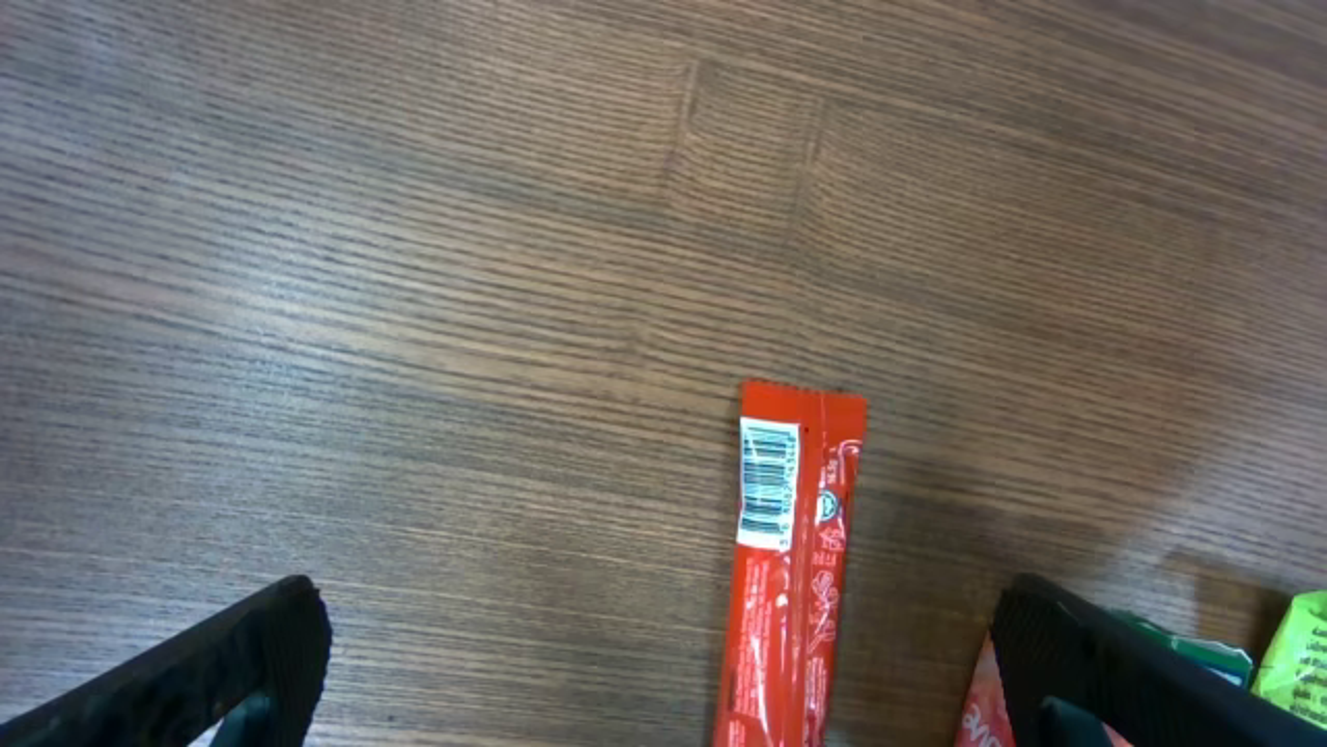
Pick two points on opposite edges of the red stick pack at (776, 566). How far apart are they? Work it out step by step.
Real size ≈ 2.9 cm
Endpoints: (734, 563), (842, 572)
Size in the image = √((842 - 734)² + (572 - 563)²) = 108 px
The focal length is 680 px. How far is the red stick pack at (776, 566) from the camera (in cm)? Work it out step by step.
Depth = focal length × real size / size in the image = 680 × 2.9 / 108 = 18.3 cm
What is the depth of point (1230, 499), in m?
0.20
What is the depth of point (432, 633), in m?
0.17
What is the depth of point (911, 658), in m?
0.19
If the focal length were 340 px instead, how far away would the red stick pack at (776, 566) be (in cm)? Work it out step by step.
Depth = focal length × real size / size in the image = 340 × 2.9 / 108 = 9.1 cm
